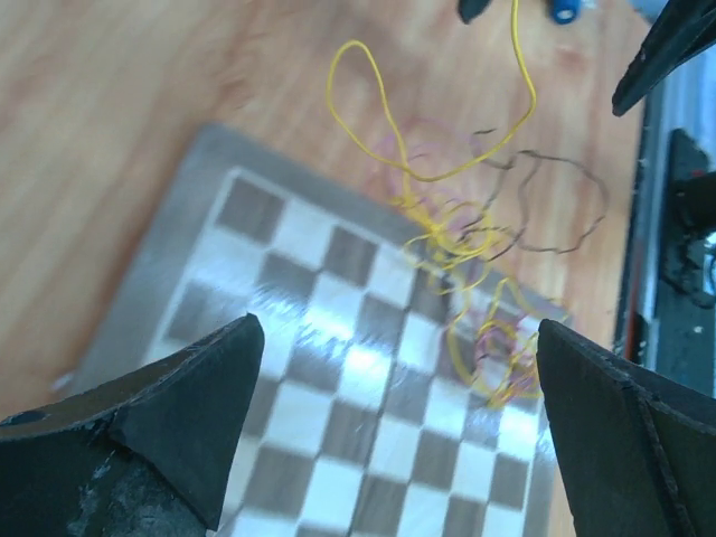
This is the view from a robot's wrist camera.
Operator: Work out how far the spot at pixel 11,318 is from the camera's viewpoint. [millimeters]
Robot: About 226 mm
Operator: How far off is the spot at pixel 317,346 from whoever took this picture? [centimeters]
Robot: About 25.9 cm
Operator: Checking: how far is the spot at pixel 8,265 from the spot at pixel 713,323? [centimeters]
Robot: About 59.4 cm
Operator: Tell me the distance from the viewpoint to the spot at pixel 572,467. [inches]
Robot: About 4.5 in
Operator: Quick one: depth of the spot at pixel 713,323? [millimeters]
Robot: About 480 mm
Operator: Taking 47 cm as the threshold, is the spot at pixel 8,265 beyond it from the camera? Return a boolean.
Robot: False
